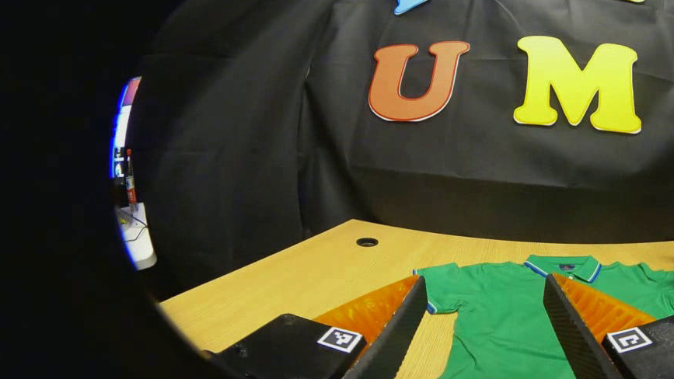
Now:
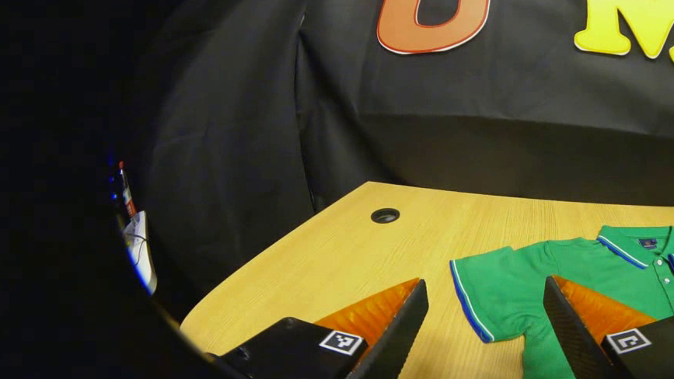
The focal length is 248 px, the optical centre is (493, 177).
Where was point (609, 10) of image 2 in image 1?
[543, 86]
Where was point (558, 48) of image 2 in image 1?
[502, 121]
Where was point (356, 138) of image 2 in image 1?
[345, 183]
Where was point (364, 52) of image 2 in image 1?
[357, 112]
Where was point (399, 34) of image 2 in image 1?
[385, 102]
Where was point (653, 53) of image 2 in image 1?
[575, 121]
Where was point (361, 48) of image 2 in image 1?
[355, 108]
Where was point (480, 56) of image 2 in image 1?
[444, 127]
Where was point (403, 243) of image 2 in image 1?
[378, 263]
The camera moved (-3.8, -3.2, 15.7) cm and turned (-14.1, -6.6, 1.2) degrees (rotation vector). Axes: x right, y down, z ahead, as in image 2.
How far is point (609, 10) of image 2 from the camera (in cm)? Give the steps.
Match in image 1: (543, 86)
Lens distortion: too large to triangulate
Depth by eye ≈ 34.1 cm
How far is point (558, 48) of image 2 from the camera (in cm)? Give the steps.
Match in image 1: (502, 121)
Lens distortion: too large to triangulate
Depth by eye ≈ 39.8 cm
